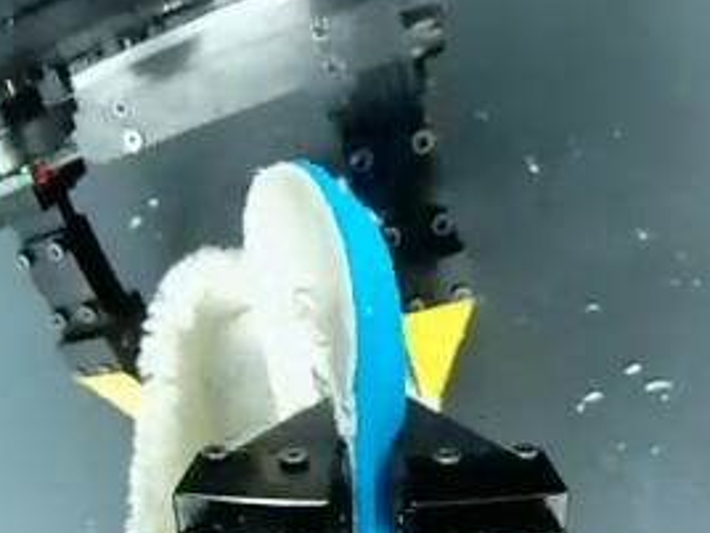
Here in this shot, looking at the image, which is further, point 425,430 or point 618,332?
point 618,332

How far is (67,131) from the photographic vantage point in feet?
0.400

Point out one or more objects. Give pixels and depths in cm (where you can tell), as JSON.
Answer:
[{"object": "black table", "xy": [698, 80], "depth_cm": 14.9}, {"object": "fleecy shoe", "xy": [181, 385], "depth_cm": 14.5}, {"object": "insole", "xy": [305, 279]}]

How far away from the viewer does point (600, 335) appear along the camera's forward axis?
0.155m

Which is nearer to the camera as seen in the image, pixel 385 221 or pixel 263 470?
pixel 263 470

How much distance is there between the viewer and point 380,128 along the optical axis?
0.376 feet

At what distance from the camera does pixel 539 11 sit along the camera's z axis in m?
0.164

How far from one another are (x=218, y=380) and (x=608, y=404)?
113 millimetres

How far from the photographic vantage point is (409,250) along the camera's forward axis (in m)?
0.129

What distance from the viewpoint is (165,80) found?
101 millimetres

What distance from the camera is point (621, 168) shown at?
156 millimetres

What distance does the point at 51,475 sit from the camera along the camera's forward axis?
208 millimetres

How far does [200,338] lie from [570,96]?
0.433 ft

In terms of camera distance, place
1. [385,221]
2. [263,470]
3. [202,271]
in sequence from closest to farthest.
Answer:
[263,470] → [385,221] → [202,271]

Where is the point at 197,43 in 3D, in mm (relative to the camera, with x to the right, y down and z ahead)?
(-30, -42, 98)

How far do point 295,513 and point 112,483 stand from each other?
0.158m

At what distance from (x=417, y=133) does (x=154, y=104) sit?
0.055 m

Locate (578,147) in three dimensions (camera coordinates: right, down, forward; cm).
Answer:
(6.9, -3.5, 15.9)
